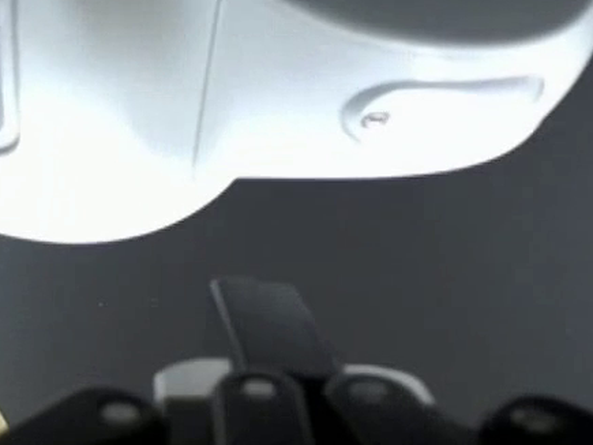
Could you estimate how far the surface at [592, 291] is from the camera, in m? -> The surface at [592, 291] sits about 0.465 metres away.
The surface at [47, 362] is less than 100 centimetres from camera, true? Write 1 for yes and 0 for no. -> 1
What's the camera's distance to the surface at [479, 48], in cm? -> About 18.8 centimetres from the camera.
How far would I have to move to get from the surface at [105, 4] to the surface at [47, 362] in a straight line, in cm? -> Around 44.8 centimetres.
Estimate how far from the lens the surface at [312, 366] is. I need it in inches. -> 5.6 inches, roughly.
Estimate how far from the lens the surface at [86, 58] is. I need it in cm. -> It's about 18.7 centimetres away.
